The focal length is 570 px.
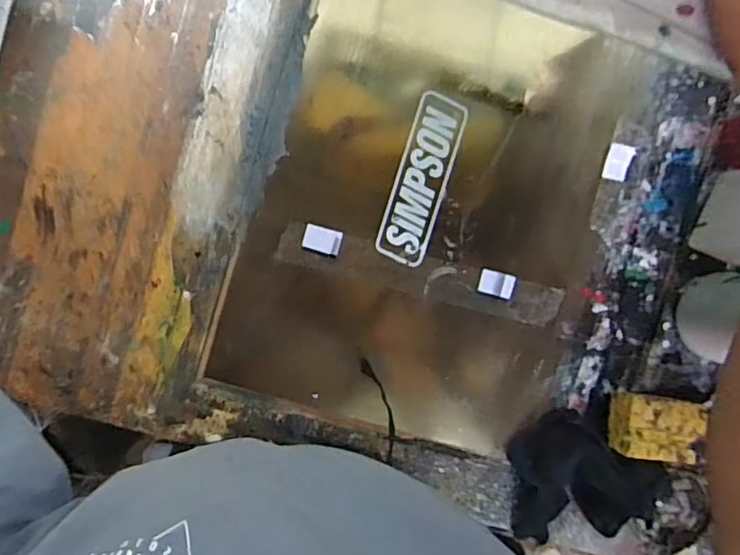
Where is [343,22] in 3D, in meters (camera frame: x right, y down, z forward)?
(-0.063, -0.581, 1.275)

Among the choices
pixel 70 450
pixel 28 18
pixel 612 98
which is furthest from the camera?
pixel 70 450

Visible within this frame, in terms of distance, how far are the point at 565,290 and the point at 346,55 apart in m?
0.860

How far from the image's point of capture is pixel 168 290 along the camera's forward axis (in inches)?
25.07

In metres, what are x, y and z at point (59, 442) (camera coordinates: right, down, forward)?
(-0.654, 0.347, 1.136)

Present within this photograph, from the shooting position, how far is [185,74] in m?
0.621

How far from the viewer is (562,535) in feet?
2.399

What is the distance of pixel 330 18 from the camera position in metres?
1.270

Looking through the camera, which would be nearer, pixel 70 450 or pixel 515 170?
pixel 515 170

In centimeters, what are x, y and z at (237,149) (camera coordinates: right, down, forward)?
(-15.3, -14.7, 63.4)

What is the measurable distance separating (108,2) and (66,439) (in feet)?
3.054

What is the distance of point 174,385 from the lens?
25.49 inches

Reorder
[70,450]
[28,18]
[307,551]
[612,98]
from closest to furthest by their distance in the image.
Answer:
[307,551]
[28,18]
[612,98]
[70,450]

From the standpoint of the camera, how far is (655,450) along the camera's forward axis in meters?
0.668

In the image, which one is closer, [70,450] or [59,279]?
[59,279]

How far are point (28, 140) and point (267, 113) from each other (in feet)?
0.895

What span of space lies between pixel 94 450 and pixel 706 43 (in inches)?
52.12

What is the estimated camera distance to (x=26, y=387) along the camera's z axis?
61.6 cm

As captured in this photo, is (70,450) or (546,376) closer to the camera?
(546,376)

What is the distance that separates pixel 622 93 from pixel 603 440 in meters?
0.403

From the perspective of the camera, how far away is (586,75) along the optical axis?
65.8 centimetres

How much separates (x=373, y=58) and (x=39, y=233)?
908 mm

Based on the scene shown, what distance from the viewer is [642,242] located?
0.706 meters
